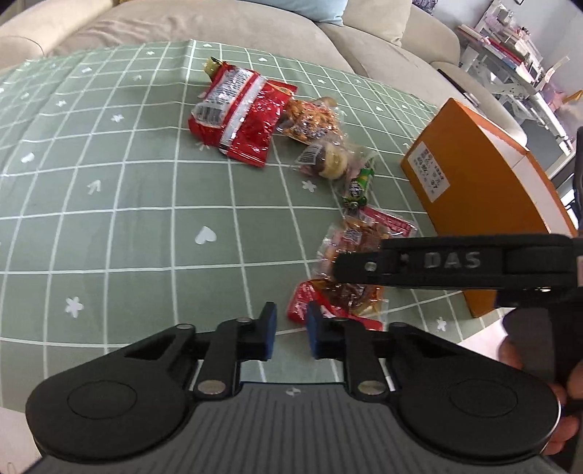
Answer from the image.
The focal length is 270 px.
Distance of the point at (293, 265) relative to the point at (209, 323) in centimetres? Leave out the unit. 7.4
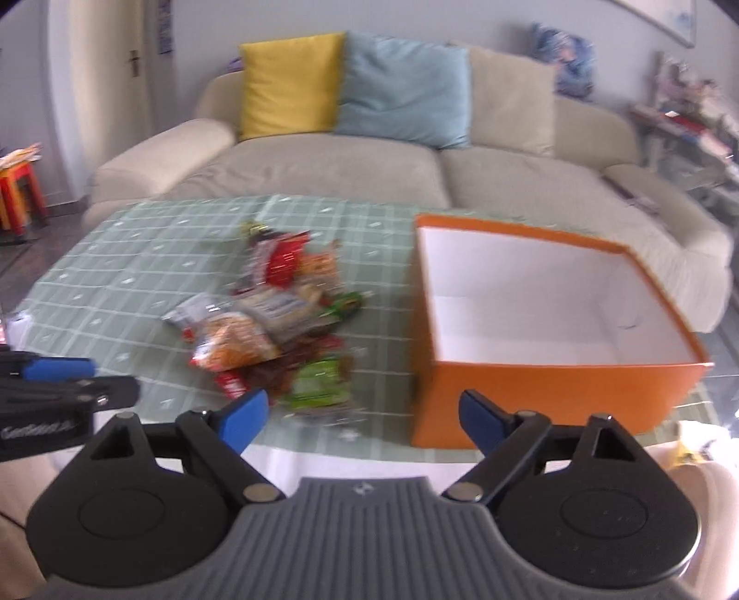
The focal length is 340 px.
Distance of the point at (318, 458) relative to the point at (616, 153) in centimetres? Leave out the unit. 160.7
